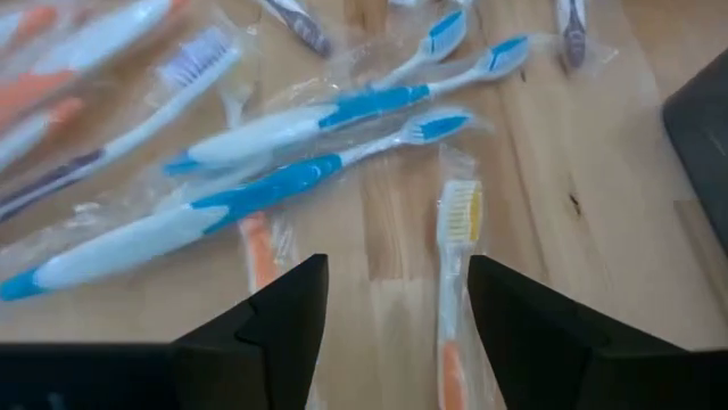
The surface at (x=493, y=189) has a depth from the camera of 17.1 cm.
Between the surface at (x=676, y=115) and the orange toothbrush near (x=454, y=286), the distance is 15.2 cm.
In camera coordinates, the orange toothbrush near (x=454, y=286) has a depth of 15.2 cm.
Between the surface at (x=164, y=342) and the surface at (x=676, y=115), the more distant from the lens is the surface at (x=676, y=115).
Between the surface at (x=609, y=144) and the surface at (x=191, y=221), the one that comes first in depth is the surface at (x=191, y=221).
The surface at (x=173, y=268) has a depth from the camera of 14.1 cm.
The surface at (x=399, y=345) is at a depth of 14.2 cm.
